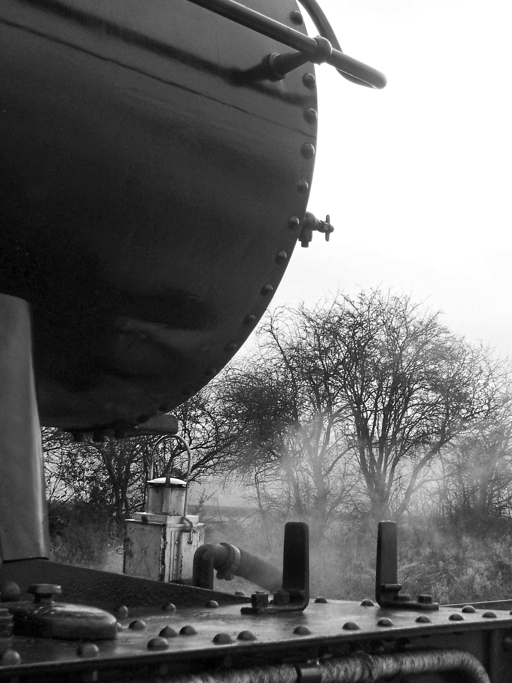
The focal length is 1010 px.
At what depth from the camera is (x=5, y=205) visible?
5.94 feet

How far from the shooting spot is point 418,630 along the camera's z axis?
168cm

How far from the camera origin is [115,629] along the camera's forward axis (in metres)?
1.34

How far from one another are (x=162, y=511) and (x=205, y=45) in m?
7.12

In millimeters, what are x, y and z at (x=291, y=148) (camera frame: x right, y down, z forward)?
(78, -412, 2188)

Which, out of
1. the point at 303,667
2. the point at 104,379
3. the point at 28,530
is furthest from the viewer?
the point at 104,379

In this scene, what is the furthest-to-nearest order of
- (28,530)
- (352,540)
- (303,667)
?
1. (352,540)
2. (28,530)
3. (303,667)

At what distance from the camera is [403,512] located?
13489 mm

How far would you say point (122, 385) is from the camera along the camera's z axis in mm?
2293

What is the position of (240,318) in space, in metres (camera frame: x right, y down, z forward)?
(-0.03, -0.05, 2.29)

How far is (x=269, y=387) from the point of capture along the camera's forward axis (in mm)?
13023

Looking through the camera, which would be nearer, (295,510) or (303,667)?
(303,667)

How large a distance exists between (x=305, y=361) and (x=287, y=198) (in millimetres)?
11451

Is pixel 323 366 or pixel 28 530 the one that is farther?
pixel 323 366

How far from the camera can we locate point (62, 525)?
1152cm

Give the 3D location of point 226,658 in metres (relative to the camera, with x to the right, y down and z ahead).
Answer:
(-0.04, 0.43, 1.34)

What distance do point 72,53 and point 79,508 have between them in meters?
10.3

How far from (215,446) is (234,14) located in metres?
10.6

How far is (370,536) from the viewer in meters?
12.8

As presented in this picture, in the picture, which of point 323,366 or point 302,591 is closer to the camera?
point 302,591

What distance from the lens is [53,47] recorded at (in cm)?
182

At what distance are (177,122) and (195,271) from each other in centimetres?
31

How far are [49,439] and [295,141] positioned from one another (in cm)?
928
